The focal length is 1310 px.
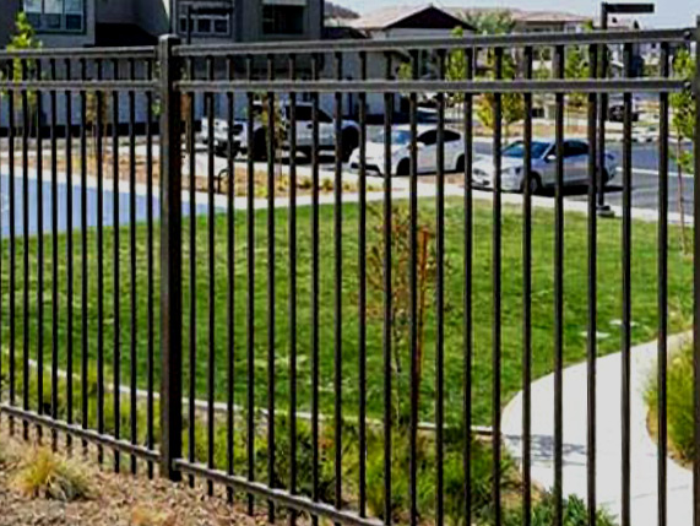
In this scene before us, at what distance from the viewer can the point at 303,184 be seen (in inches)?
913

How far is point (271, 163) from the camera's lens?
196 inches

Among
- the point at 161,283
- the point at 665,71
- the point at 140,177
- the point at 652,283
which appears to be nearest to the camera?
the point at 665,71

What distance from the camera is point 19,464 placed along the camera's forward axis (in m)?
5.75

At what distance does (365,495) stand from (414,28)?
69306mm

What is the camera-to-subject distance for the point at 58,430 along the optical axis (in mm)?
6214

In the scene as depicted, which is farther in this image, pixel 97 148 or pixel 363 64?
pixel 97 148

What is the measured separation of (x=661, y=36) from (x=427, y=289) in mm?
4550

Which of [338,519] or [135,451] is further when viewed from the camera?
[135,451]

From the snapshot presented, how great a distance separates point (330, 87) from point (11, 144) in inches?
89.6

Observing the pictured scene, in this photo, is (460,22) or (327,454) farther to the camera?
(460,22)

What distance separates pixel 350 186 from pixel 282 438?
1708cm

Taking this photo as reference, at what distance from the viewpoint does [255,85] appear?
4962 mm

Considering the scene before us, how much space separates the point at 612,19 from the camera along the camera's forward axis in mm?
17082

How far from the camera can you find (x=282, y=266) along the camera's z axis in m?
14.7

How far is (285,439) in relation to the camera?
6341 millimetres

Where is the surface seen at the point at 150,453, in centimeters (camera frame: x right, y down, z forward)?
(-88, 83, 577)

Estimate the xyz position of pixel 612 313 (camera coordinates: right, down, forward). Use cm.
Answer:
(243, 46, 1222)

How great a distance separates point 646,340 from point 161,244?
638 cm

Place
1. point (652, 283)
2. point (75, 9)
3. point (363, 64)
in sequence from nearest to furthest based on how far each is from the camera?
1. point (363, 64)
2. point (652, 283)
3. point (75, 9)

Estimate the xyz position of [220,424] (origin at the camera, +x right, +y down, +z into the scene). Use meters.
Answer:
(-0.74, 0.92, 7.51)

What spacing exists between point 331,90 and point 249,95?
1.61 feet

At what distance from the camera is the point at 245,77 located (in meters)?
5.23
